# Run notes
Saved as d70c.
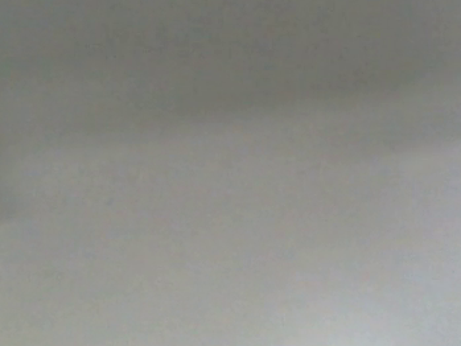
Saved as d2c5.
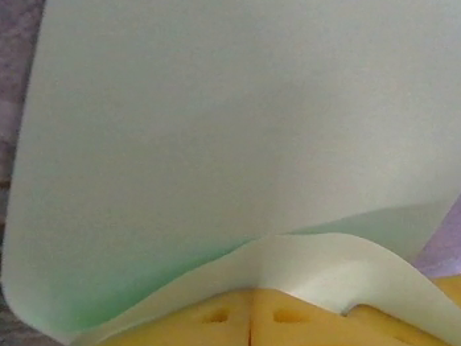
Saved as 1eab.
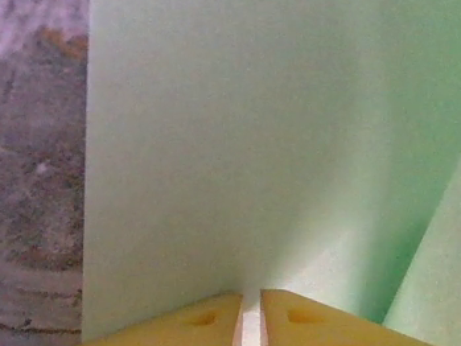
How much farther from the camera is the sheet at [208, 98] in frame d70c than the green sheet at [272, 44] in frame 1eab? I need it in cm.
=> 4.5 cm
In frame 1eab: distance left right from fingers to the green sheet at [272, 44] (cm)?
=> 0.3 cm to the right
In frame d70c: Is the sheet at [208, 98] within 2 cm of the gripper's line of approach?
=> nope
